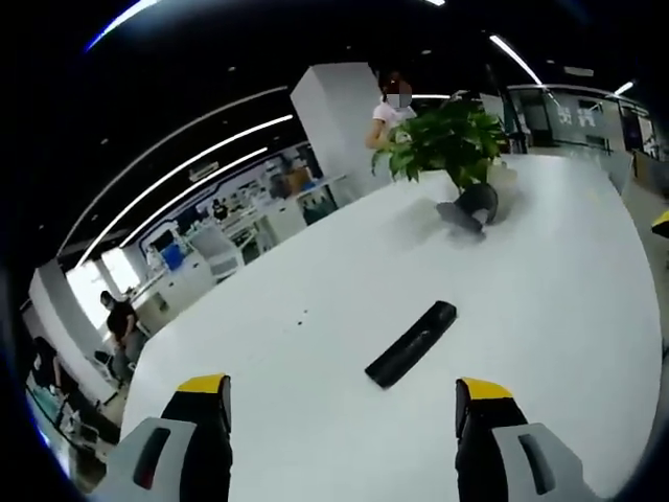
Straight-line distance, the remote at <411, 344> to point <203, 293>?
Options: 15.6 ft | 8.1 ft
8.1 ft
Straight-line distance, point <202, 209> to point <398, 295>?
Options: 33.4 ft | 17.3 ft | 124.1 ft | 64.4 ft
17.3 ft
Straight-line distance, point <316, 157> to point <490, 324>?
Options: 12.6 ft | 7.6 ft
12.6 ft
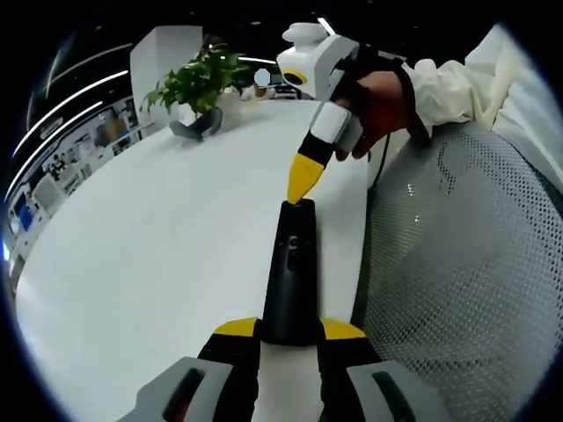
Straight-line distance, point <197, 122> to the long black remote at <290, 264>?
Options: 1.9 ft | 0.9 ft
1.9 ft
Straight-line distance, the potted plant at <195, 83> to the white table at <176, 229>?
Options: 1.6 ft | 0.9 ft
1.6 ft
Straight-line distance, point <237, 300> to point <280, 167>?
Options: 0.7 ft | 1.8 ft | 2.9 ft | 1.2 ft
0.7 ft
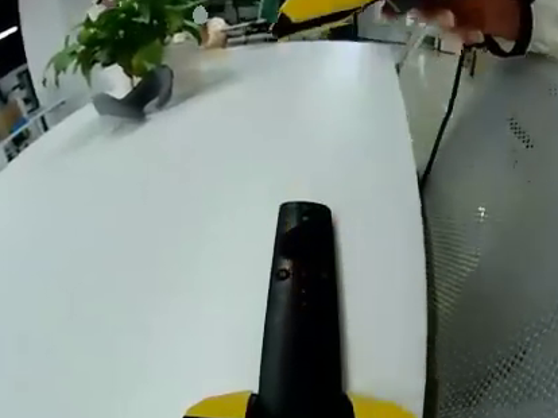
Straight-line distance, point <400, 394> to the black remote at <297, 308>? (Unit: feet)
0.2 ft.
Straight-line distance, the white desk at <99, 295> to point <430, 209>?
Options: 1.8 ft | 1.2 ft | 0.9 ft
0.9 ft
Straight-line distance, point <369, 211> to point <150, 403>?
Options: 0.6 ft | 1.0 ft | 0.4 ft
0.6 ft
